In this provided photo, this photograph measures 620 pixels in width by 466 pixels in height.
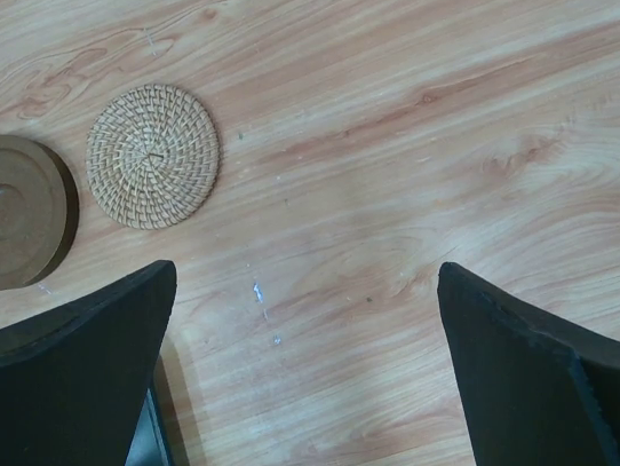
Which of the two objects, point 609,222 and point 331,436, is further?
point 331,436

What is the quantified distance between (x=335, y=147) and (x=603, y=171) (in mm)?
160

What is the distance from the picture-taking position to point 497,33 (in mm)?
266

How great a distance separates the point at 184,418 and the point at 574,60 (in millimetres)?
334

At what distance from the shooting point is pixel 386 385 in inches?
10.82

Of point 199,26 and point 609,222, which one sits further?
point 199,26

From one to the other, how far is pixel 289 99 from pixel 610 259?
0.218 meters

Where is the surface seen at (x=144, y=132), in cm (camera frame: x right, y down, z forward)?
(-11.4, -7.0, 30.7)

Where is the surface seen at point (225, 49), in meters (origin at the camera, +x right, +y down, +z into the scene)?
(-0.057, -0.124, 0.298)

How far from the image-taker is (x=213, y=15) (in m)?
0.300

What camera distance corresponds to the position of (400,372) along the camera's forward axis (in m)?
0.273

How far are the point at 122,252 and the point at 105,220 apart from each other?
2.6 centimetres

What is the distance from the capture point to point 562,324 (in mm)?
91

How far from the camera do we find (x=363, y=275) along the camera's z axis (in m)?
0.279

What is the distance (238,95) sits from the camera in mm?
296

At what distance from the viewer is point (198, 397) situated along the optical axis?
297 millimetres

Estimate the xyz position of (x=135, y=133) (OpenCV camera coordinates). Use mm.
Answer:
(-121, -69, 308)

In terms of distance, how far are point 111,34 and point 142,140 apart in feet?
0.268

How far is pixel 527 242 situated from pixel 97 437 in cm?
24.2

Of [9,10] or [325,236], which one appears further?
[9,10]

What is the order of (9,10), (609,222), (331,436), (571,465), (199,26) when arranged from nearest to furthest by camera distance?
(571,465) < (609,222) < (331,436) < (199,26) < (9,10)

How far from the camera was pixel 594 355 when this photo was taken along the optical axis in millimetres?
73

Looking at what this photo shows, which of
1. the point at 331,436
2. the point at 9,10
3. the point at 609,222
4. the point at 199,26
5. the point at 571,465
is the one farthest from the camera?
the point at 9,10
